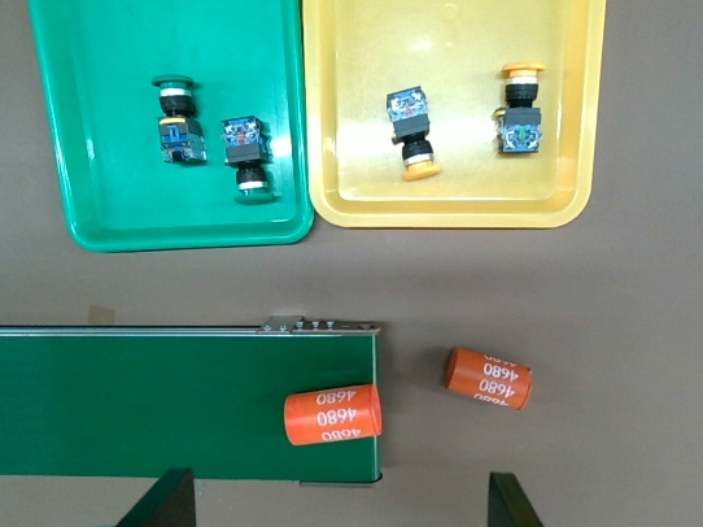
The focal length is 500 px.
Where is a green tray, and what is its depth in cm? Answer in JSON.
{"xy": [104, 40], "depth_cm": 48.8}
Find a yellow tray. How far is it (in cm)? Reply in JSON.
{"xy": [374, 43], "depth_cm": 47.5}
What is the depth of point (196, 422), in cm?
49.1
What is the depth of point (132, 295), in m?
0.541
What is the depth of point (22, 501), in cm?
60.2
